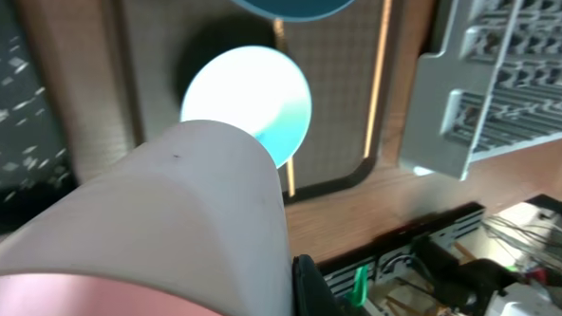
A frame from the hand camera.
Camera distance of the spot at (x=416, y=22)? 15.0 inches
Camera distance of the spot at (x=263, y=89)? 12.2 inches
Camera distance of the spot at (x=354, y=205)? 18.0 inches
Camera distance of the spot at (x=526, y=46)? 18.9 inches
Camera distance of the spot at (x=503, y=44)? 12.4 inches
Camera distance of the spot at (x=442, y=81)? 14.9 inches
